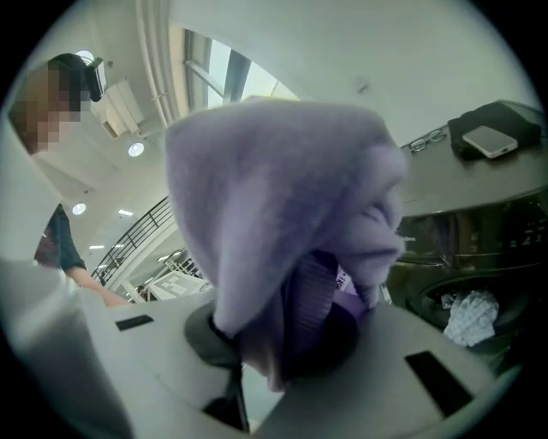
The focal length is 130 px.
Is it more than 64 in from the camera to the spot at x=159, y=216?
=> yes
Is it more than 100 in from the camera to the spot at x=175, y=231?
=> yes
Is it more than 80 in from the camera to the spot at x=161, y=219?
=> yes
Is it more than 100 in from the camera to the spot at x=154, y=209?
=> yes
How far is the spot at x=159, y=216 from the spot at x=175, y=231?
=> 87 cm
